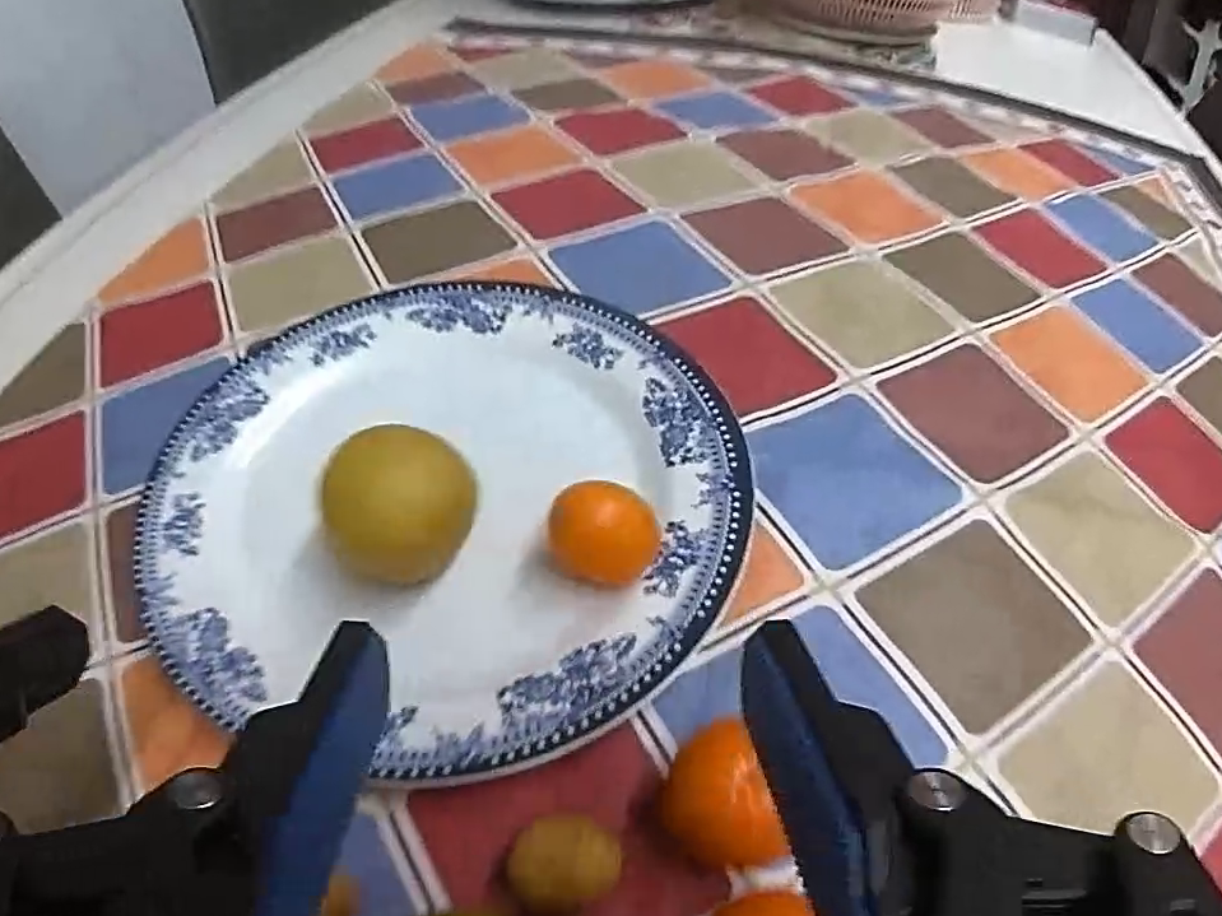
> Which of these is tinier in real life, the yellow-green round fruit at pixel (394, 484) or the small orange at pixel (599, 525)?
the small orange
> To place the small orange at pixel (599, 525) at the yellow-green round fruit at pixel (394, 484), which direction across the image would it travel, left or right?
left
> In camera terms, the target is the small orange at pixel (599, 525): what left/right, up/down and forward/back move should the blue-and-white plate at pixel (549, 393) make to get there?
0.016 meters right, 0.043 meters down and 0.076 meters back
